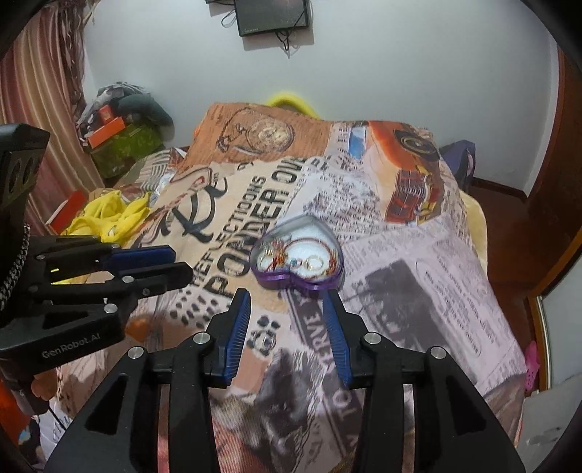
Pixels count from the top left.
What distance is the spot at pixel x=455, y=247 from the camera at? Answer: Approx. 9.9 inches
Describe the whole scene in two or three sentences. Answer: A room holds a bed with a patterned cover in white, grey and orange tones, with an open purple container of small items on it. Curtains hang at the left, near a dark green bag and a yellow cloth, and the walls are pale. A black gripper with two fingers extends in from the lower part of the view.
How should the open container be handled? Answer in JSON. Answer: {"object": "open purple container", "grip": "hold the rim or sides gently", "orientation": "keep level", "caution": "avoid tipping out the small items inside"}
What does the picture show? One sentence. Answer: A black gripper reaches over a bed with a patterned cover, where an open container holding small items sits.
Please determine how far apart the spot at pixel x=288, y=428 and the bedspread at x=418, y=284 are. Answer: Approx. 7.6 inches
